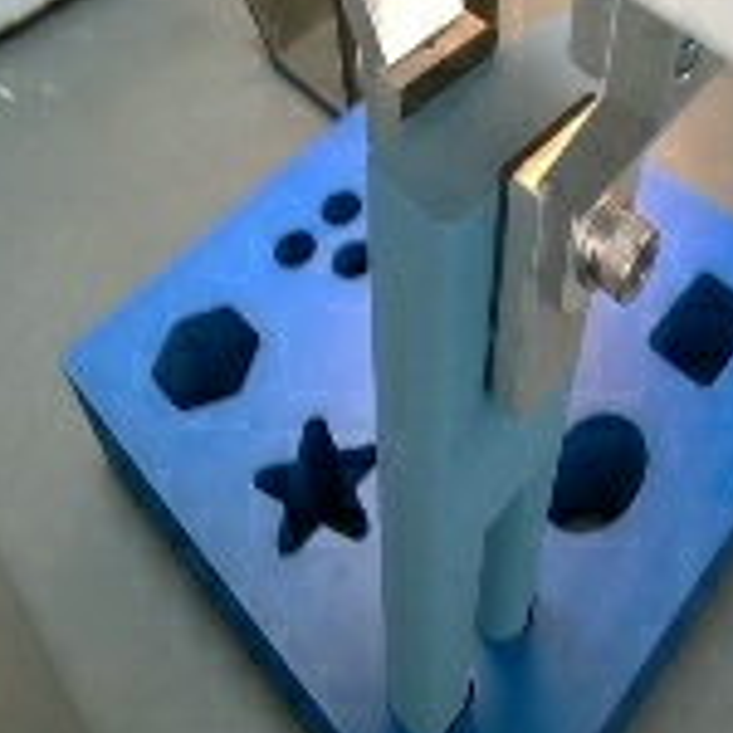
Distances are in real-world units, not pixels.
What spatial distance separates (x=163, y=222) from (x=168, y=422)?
0.161m

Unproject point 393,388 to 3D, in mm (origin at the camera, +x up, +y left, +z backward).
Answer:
(-3, -5, -142)

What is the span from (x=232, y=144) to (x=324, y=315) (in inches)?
7.05

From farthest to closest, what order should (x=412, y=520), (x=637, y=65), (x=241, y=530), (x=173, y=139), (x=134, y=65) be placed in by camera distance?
(x=134, y=65)
(x=173, y=139)
(x=241, y=530)
(x=412, y=520)
(x=637, y=65)

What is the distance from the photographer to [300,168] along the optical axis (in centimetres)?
36.9

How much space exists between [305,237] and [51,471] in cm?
14.0

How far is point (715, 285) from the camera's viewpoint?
308 mm

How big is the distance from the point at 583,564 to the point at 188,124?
332 mm

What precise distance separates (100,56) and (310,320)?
0.291 metres

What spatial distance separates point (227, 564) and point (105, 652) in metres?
0.079

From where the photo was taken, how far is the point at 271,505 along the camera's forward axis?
0.272 m

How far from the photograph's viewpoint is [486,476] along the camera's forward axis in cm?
16.0

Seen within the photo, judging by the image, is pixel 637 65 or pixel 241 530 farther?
pixel 241 530

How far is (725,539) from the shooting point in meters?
0.245

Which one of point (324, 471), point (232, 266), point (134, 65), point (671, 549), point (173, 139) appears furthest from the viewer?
point (134, 65)

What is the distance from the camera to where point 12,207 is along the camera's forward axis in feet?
1.494

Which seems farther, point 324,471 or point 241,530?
point 324,471

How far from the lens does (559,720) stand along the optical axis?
0.220 m

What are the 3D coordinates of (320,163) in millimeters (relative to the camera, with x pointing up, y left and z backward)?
(70, 21, -370)

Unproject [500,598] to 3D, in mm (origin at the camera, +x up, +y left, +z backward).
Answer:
(-52, -40, -223)

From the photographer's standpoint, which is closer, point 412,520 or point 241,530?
point 412,520

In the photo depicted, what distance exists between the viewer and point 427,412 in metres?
0.137

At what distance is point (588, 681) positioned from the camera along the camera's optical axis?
226 millimetres
